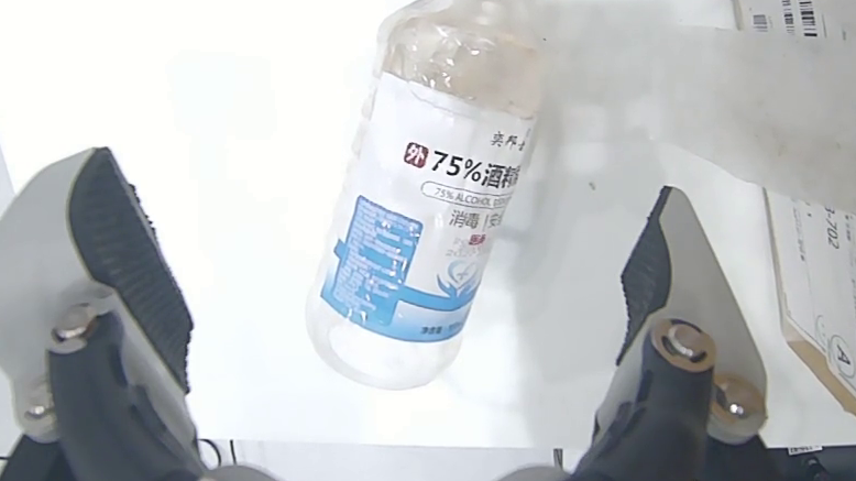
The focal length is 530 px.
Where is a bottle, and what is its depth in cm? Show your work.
Position in the image: (425, 198)
Endpoints: (360, 123), (525, 167)
Apparent span = √((525 - 360)² + (167 - 123)²) = 171 px
True span ≈ 6.0 cm
Distance from the camera = focal length × true span / apparent span = 530 × 6.0 / 171 = 18.6 cm
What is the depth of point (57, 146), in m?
0.27
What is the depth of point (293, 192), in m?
0.25
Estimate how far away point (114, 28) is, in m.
0.25
